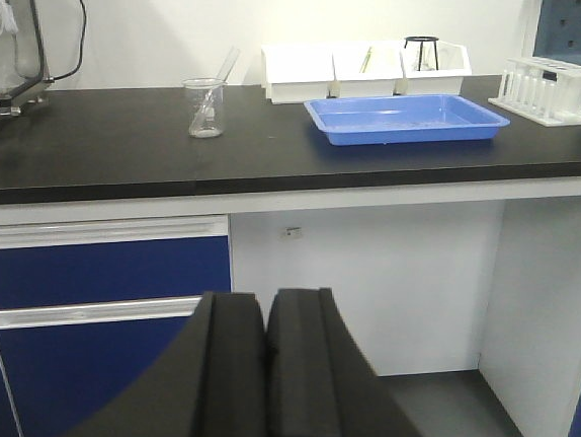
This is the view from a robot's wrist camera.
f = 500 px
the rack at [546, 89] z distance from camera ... 0.99 metres.
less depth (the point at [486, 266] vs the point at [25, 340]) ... The point at [25, 340].
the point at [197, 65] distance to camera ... 1.36 metres.
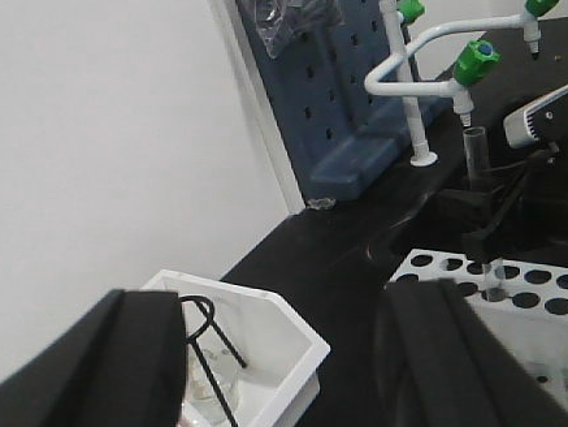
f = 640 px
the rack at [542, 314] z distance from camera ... 0.56 metres.
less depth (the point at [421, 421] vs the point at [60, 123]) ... The point at [421, 421].
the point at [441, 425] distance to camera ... 0.09 metres.
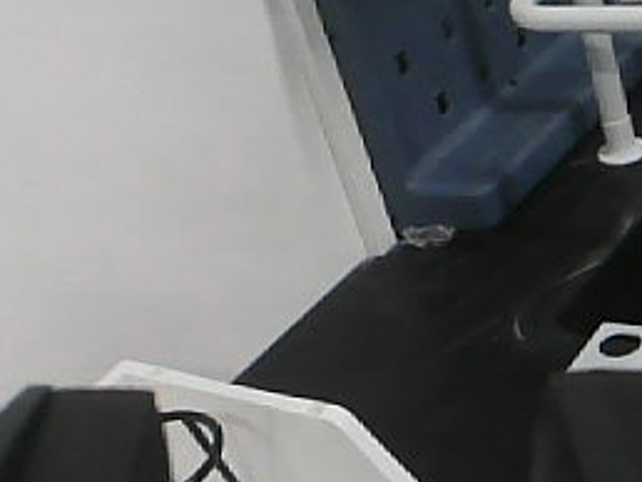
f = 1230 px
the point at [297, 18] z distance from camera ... 0.97 metres.
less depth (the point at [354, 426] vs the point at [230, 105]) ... The point at [354, 426].
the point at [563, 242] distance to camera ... 0.98 metres.
